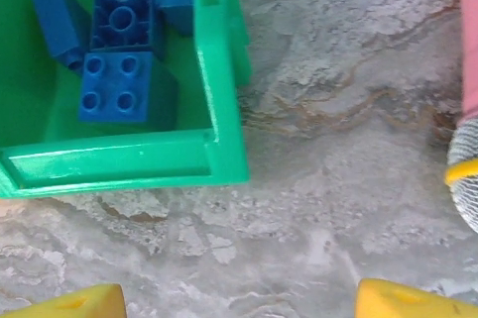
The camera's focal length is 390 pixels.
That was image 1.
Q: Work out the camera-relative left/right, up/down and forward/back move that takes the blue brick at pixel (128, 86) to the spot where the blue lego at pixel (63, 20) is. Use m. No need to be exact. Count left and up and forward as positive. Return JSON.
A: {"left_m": 0.04, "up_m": 0.04, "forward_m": 0.02}
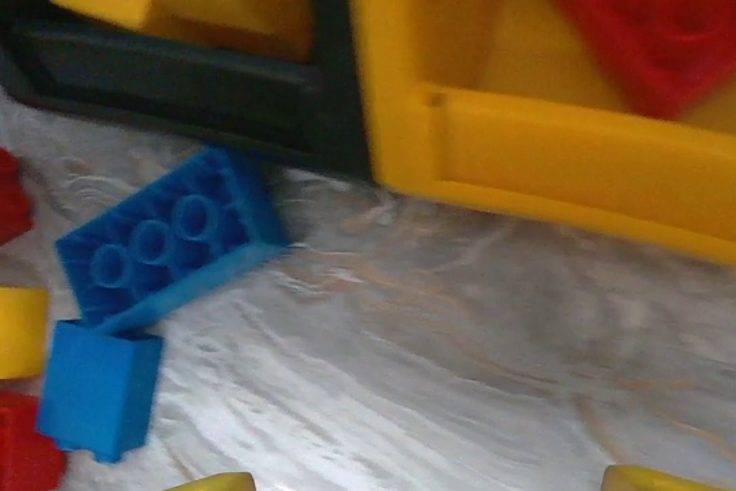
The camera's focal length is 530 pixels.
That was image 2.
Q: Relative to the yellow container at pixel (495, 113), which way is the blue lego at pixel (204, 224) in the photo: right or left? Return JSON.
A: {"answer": "left"}
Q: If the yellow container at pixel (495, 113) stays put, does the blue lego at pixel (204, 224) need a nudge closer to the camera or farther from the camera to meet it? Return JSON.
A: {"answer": "closer"}
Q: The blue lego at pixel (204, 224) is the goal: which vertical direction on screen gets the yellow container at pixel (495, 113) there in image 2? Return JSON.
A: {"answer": "down"}
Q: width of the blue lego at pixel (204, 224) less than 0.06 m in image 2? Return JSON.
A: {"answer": true}
